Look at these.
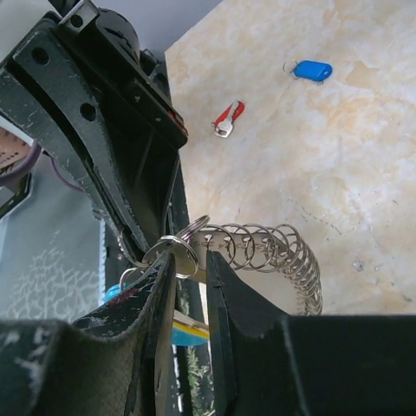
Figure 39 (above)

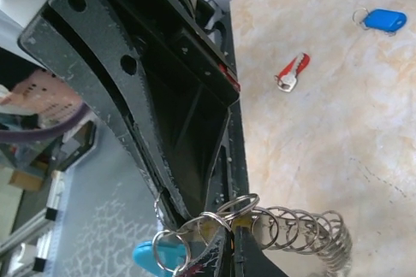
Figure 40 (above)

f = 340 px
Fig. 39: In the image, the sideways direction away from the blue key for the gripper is left.
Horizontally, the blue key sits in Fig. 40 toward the right.
